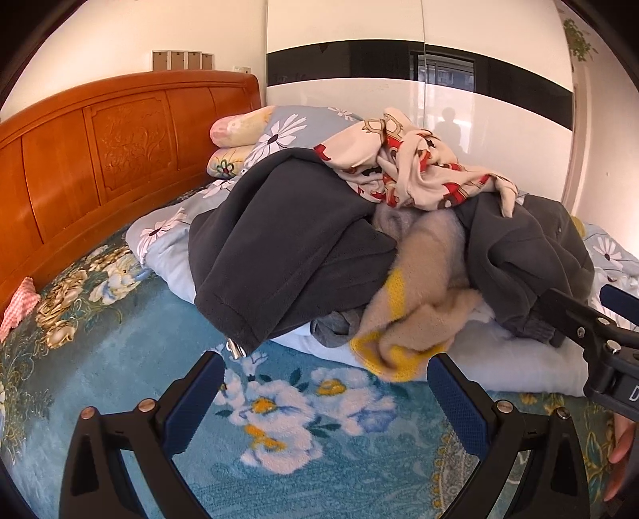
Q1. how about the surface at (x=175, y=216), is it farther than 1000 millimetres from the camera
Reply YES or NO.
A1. NO.

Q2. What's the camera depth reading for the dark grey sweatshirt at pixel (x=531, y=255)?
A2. Somewhere near 160 millimetres.

